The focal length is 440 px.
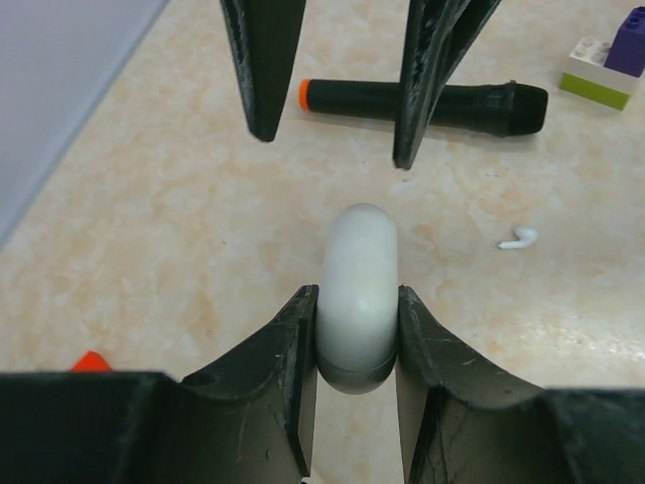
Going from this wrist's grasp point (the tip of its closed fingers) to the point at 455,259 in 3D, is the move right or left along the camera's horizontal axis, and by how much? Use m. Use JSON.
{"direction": "right", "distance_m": 0.100}

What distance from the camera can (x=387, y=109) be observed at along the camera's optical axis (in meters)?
0.43

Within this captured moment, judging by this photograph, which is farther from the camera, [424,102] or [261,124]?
[261,124]

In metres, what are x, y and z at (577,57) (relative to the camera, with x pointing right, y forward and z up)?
(0.238, 0.385, 0.171)

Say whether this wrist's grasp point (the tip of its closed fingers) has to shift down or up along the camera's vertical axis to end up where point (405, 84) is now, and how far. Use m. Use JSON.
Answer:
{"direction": "up", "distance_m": 0.061}

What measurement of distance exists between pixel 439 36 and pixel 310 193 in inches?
12.76

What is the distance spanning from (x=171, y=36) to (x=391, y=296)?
0.61 meters

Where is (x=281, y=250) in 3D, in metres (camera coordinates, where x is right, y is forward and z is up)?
(-0.036, 0.401, -0.008)

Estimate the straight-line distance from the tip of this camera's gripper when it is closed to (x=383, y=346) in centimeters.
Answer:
3.7

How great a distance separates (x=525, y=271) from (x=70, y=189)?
18.84 inches

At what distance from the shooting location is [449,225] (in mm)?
375

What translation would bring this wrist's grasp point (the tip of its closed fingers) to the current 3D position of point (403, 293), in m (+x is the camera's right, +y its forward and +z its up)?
(0.013, -0.020, 0.004)

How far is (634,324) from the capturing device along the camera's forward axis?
0.30 metres

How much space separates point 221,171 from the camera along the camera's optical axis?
0.46m

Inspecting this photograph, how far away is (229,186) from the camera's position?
452mm

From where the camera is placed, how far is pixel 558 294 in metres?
0.33

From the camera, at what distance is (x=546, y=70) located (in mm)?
436

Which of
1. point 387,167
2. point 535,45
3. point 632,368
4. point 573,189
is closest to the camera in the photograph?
point 632,368

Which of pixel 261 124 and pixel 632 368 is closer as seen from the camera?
pixel 261 124

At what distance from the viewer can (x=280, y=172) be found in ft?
1.46

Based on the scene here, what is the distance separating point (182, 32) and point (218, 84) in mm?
133

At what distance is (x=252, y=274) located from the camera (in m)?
0.40

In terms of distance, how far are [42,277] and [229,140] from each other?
0.23 meters

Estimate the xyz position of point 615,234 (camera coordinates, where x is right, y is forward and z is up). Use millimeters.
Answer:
(240, 338, 6)

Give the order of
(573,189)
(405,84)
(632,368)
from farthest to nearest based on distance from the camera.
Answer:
1. (573,189)
2. (632,368)
3. (405,84)

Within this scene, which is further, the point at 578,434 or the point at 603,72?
the point at 603,72

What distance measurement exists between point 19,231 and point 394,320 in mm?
503
